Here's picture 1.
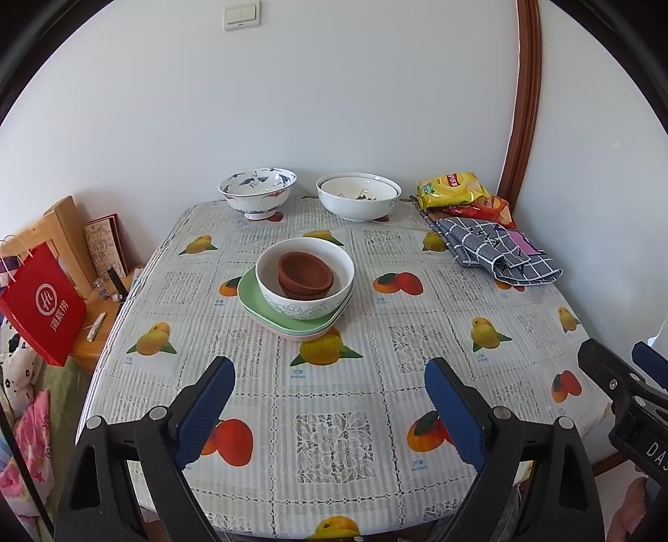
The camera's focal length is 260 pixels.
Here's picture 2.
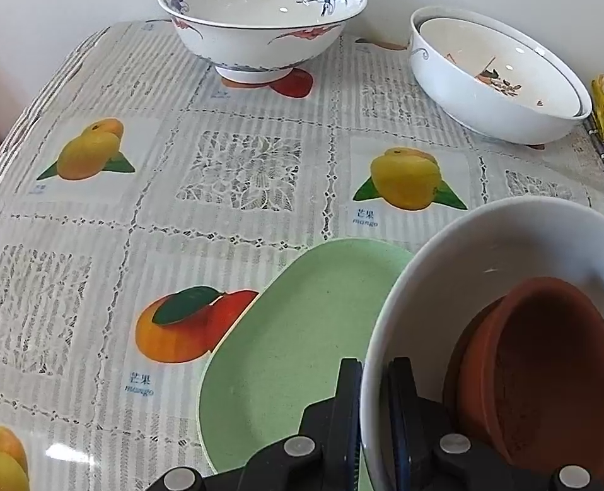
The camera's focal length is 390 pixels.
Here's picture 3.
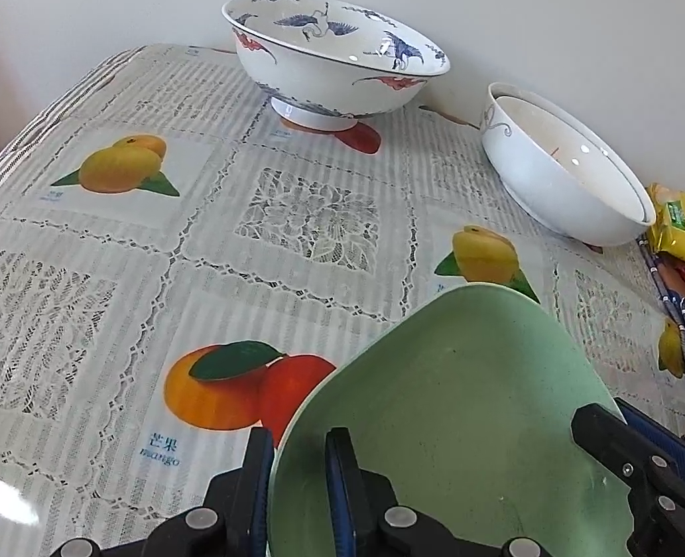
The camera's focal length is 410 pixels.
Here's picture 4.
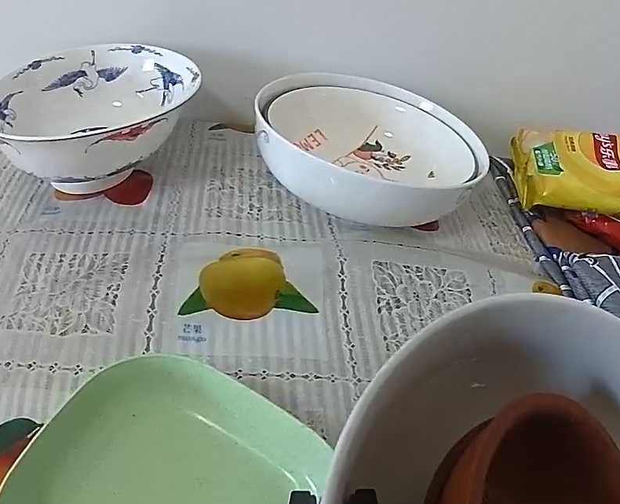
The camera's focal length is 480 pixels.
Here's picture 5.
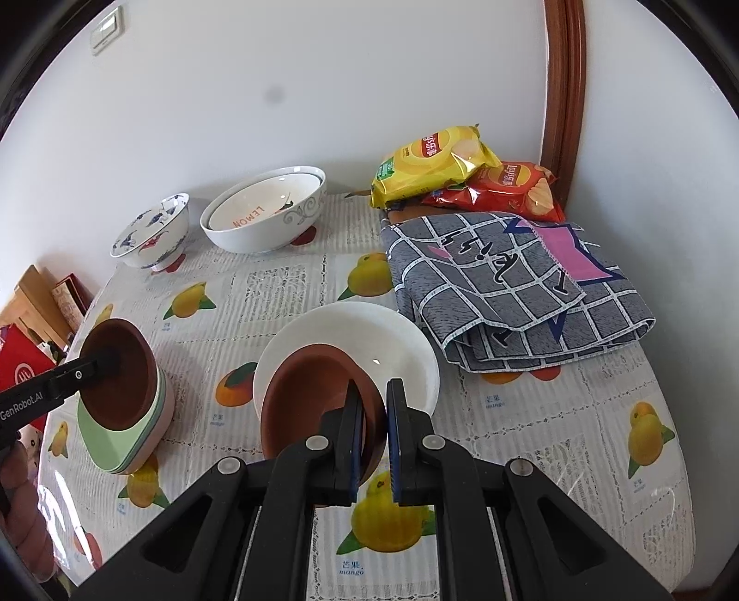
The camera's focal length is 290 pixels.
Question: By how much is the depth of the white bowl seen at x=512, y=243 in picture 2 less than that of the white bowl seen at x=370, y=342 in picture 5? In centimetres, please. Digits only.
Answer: 10

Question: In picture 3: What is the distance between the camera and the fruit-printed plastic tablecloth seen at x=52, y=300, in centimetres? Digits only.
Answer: 16

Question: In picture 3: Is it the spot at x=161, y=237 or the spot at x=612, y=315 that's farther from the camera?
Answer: spot at x=612, y=315

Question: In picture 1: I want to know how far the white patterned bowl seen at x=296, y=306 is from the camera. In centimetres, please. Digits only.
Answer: 28

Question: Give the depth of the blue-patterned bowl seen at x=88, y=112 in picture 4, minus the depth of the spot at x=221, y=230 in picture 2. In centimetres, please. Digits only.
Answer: 17

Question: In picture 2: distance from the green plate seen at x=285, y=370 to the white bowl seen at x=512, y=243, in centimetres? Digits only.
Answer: 12

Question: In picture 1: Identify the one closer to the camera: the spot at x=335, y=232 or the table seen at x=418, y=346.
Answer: table seen at x=418, y=346

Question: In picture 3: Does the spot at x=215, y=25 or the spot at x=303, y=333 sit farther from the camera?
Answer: spot at x=215, y=25

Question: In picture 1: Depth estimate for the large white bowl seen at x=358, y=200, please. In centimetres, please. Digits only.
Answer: 48

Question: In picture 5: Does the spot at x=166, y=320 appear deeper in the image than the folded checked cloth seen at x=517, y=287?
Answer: Yes

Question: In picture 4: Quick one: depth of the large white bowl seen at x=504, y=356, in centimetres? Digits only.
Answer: 12

